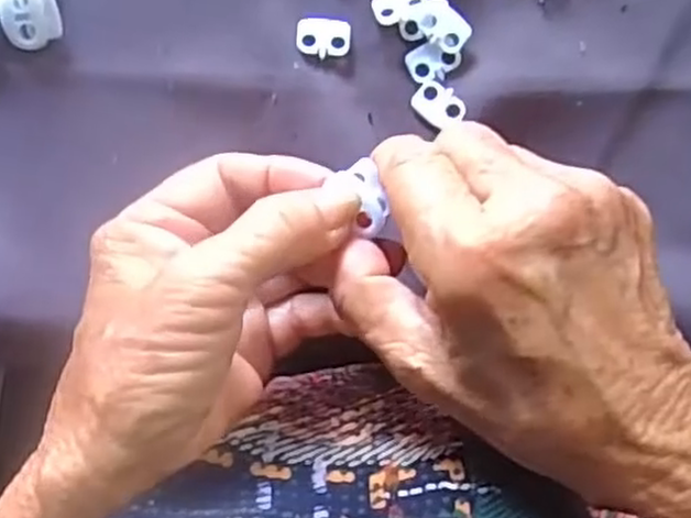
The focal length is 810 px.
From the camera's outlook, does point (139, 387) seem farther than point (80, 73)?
No

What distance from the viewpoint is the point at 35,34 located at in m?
0.275

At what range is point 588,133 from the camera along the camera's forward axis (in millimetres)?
284

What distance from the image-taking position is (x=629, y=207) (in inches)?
8.79

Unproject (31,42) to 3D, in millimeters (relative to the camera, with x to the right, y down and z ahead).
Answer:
(-108, -75, 275)

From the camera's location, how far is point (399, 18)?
0.910ft

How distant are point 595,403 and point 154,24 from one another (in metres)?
0.191

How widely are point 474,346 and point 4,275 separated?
174 mm

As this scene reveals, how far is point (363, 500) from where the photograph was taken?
9.28 inches

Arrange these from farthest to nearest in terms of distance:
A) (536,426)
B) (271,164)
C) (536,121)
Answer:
(536,121), (271,164), (536,426)

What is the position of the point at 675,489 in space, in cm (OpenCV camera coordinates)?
(8.5, 5.9, 21.1)

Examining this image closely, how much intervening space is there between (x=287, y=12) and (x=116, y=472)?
0.160 m

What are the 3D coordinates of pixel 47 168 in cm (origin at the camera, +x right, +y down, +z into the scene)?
(-10.6, -3.2, 28.6)

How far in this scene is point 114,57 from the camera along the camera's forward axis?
0.283 metres

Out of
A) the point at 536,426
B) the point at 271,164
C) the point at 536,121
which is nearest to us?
the point at 536,426

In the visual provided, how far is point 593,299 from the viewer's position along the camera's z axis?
0.207m

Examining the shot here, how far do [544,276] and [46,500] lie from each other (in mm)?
141

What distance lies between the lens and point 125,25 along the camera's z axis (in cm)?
28.1

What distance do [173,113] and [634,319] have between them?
16.9cm

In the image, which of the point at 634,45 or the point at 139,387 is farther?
the point at 634,45

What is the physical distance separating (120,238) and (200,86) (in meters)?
0.067

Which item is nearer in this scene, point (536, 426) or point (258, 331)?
point (536, 426)

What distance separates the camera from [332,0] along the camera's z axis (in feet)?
0.915
